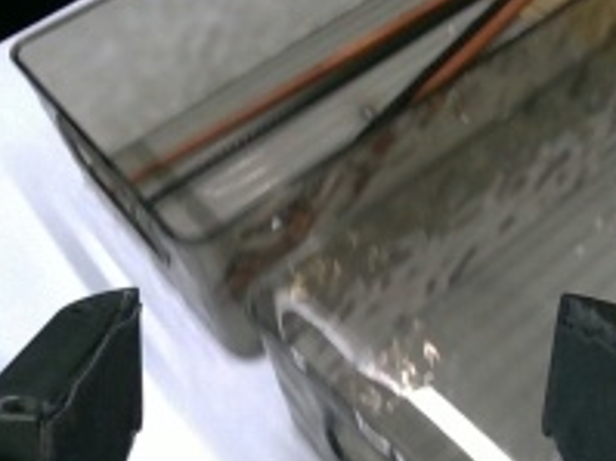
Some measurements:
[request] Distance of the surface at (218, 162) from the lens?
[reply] About 33.4 centimeters from the camera.
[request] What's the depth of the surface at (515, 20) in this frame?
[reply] 37.1 centimeters, roughly.
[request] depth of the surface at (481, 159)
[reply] Maybe 22.6 centimeters.
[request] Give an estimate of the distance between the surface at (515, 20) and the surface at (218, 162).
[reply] Roughly 17.6 centimeters.
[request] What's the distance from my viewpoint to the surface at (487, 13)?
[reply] 37.2 centimeters or so.
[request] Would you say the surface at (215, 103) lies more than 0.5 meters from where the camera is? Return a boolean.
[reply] false
